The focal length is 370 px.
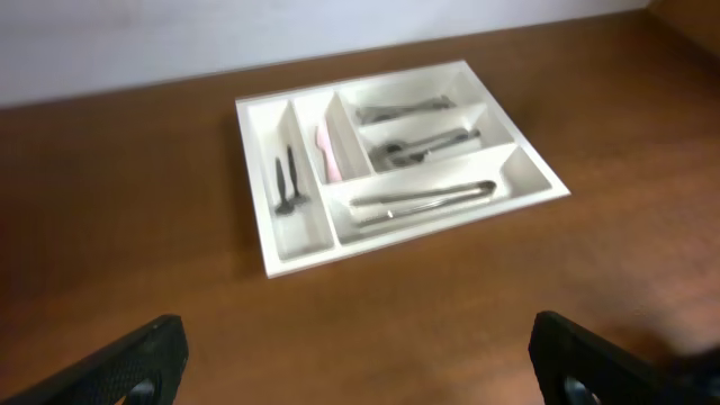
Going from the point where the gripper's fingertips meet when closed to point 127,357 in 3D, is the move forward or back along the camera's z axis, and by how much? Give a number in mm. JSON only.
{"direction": "back", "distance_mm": 23}

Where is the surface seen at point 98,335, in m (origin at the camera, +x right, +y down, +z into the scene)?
(-0.318, 0.160, 0.437)

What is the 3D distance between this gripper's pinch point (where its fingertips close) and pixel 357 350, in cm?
37.1

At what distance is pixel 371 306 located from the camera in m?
0.469

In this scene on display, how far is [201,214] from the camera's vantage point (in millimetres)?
540

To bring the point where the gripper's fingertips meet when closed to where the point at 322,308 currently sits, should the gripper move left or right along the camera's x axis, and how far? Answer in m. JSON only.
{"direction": "left", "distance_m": 0.049}

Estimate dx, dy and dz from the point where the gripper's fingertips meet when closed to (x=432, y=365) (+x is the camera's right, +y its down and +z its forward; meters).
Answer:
(0.085, 0.158, 0.336)

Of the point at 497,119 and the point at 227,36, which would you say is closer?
the point at 497,119

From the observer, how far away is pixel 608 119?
27.16 inches

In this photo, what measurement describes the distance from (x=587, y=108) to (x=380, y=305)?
0.575 m

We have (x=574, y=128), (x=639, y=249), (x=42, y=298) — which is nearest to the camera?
(x=42, y=298)

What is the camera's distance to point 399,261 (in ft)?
1.662

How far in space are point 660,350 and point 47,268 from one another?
2.618ft

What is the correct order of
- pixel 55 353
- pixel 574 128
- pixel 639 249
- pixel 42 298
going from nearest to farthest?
pixel 55 353 < pixel 42 298 < pixel 639 249 < pixel 574 128

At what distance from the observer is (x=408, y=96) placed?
2.249ft

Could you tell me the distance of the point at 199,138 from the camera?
62.7 centimetres

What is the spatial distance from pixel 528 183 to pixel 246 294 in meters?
0.441

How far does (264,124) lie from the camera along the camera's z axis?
0.633 m

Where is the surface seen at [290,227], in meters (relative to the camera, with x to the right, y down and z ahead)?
(-0.102, 0.036, 0.530)

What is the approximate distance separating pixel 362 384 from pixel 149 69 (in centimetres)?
67.5

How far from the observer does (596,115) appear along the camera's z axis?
69.7cm

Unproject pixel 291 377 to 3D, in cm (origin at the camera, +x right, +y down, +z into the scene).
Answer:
(-8.0, 20.0, 41.8)

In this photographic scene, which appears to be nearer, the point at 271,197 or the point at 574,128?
the point at 271,197

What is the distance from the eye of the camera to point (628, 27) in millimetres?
886

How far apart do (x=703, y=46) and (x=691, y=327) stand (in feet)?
2.472

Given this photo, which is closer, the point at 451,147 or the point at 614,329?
the point at 614,329

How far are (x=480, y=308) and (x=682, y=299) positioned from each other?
0.916ft
